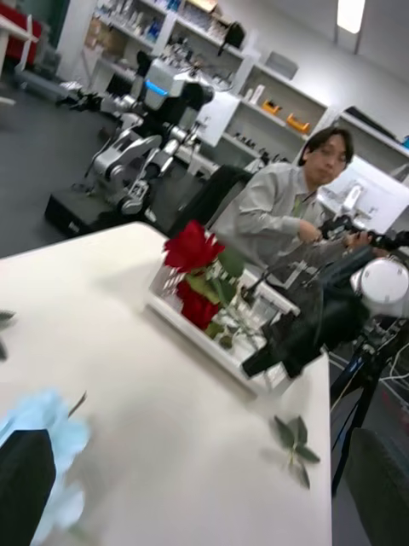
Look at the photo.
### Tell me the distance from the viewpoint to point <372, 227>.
2.48 m

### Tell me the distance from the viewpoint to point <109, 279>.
0.75 m

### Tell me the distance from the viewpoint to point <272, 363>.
0.52 m

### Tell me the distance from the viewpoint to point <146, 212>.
2.62 m

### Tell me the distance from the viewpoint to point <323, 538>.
0.49 m

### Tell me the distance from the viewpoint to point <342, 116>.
5.09 m

